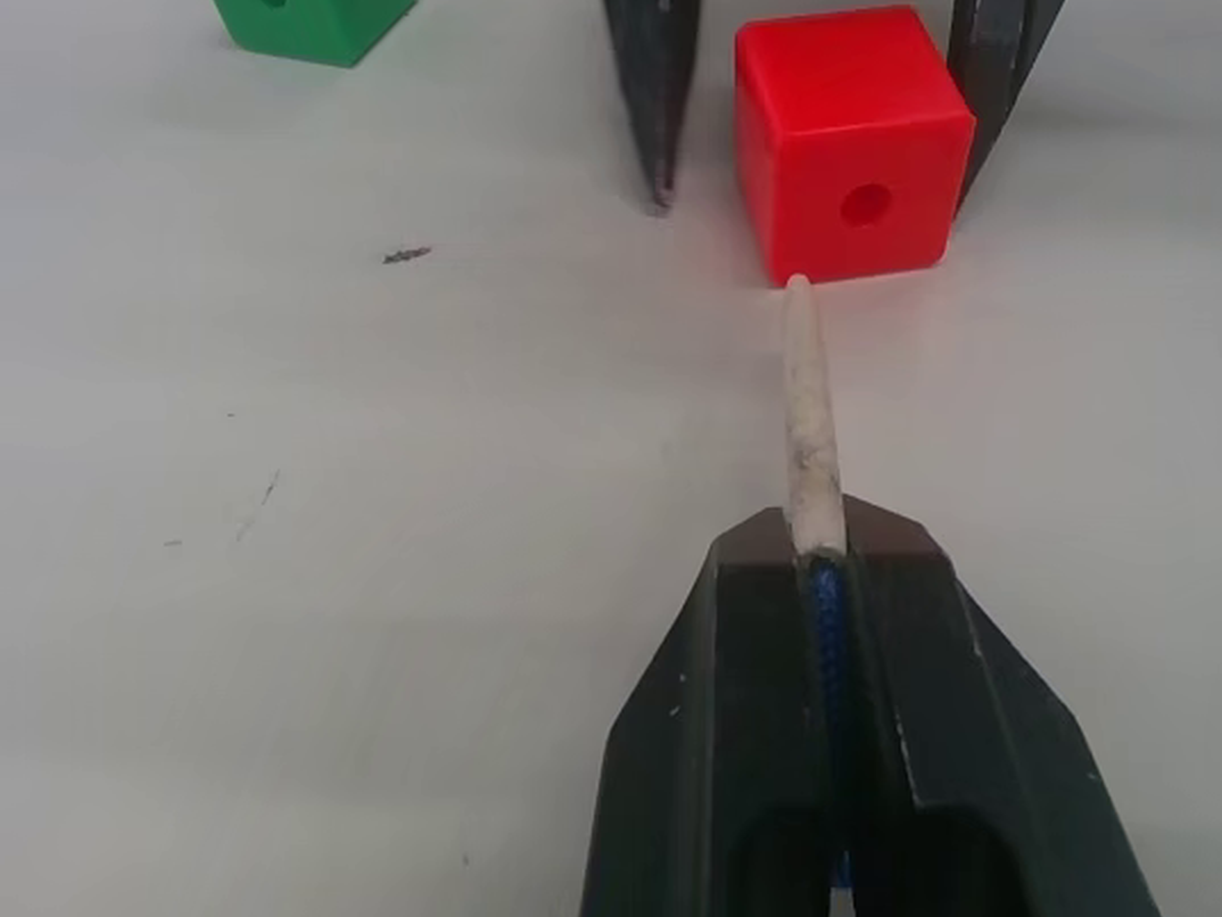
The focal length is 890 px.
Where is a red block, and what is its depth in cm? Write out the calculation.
Pixel: (856, 126)
Opposite edges: (840, 14), (870, 274)
Size in pixels = √((870 − 840)² + (274 − 14)²) = 262 px
Actual size ≈ 3.9 cm
Distance = focal length × actual size / size in pixels = 890 × 3.9 / 262 = 13.2 cm
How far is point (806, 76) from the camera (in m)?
0.127
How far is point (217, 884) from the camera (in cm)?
9.4
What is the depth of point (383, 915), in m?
0.092
